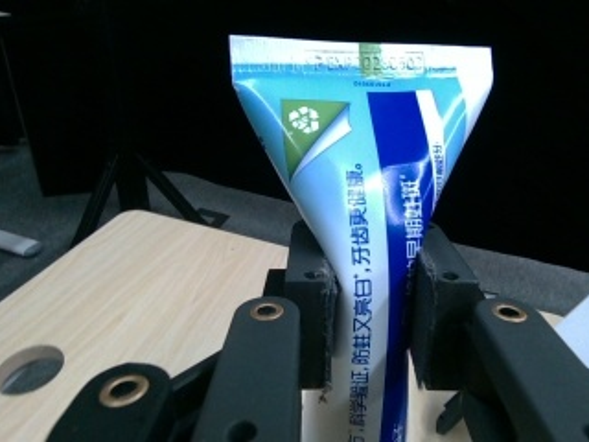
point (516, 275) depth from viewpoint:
148.7 cm.
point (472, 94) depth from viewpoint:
8.6 cm.
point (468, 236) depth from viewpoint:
140.1 cm.
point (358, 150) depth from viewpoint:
8.3 cm.
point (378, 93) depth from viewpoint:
8.4 cm.
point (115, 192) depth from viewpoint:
176.0 cm.
